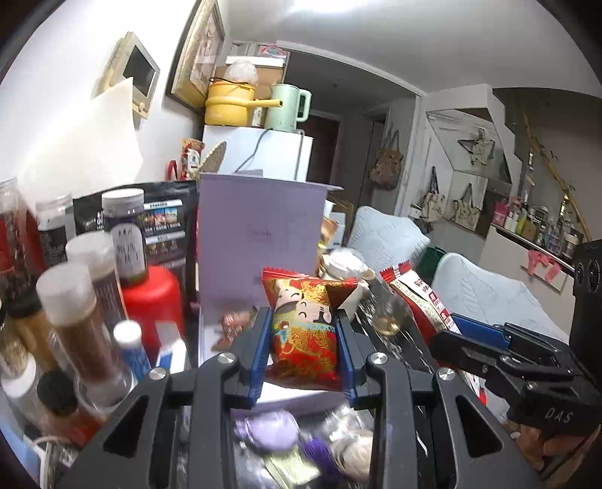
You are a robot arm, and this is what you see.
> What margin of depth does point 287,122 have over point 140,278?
The gap is 0.704 m.
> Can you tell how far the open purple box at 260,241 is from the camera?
0.400 m, roughly.
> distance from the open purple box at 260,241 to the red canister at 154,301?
It comes to 0.209 m.
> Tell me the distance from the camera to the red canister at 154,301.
0.244 m or so.
